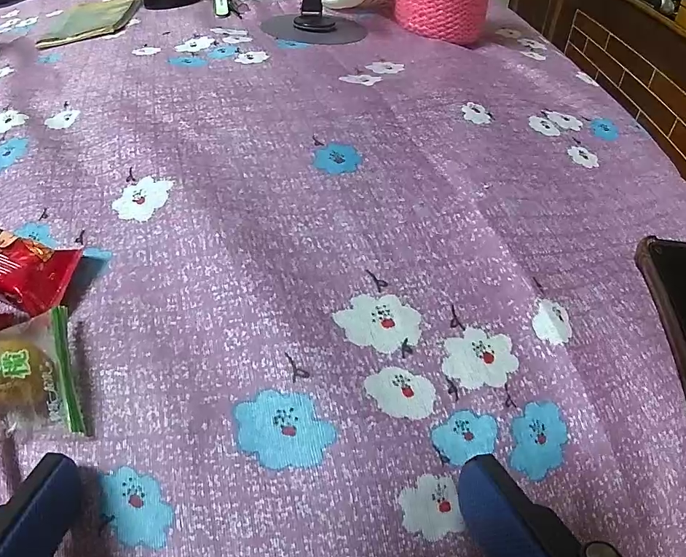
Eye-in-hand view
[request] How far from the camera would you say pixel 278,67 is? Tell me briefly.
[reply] Estimated at 256 millimetres.
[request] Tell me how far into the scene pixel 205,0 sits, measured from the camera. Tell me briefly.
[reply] The depth is 366 millimetres.
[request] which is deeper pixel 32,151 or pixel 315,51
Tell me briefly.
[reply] Pixel 315,51, it's more distant.
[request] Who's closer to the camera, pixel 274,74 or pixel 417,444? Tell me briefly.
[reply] Looks like pixel 417,444.
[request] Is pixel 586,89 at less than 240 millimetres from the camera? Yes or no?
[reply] No.
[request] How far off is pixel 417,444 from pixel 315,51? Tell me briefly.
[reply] Approximately 263 millimetres.
